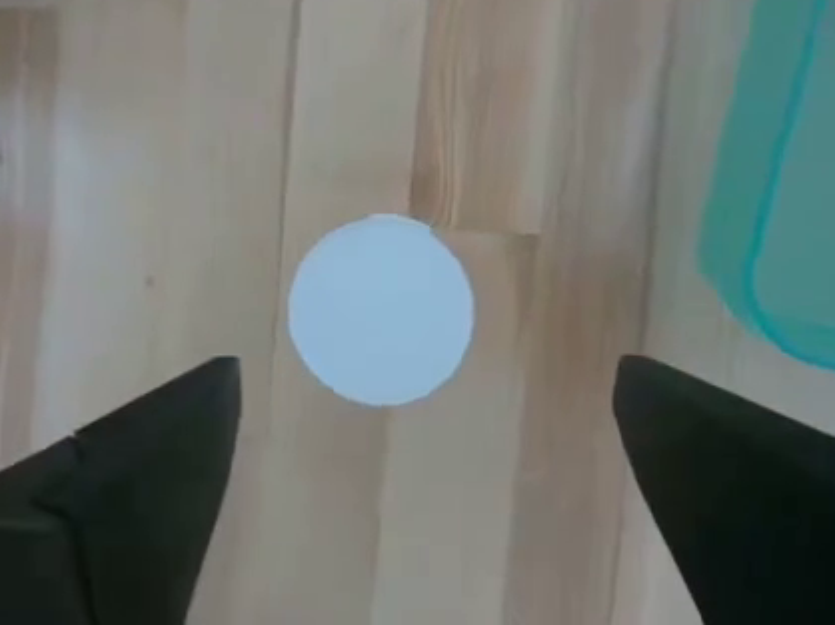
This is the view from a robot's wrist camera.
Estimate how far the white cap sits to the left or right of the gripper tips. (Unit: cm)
0.7 left
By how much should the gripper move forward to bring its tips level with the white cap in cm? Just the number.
5.0
